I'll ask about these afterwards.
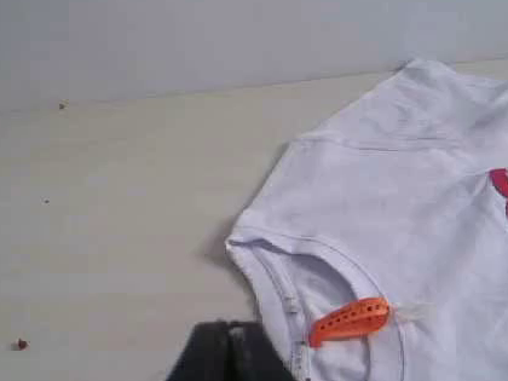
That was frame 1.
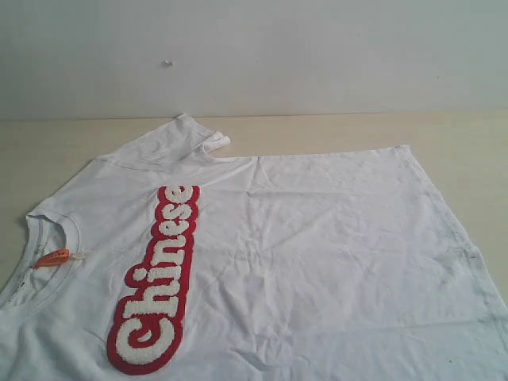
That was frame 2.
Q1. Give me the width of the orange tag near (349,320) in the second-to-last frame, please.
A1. ~1.9 centimetres

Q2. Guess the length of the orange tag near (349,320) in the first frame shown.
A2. ~5.2 centimetres

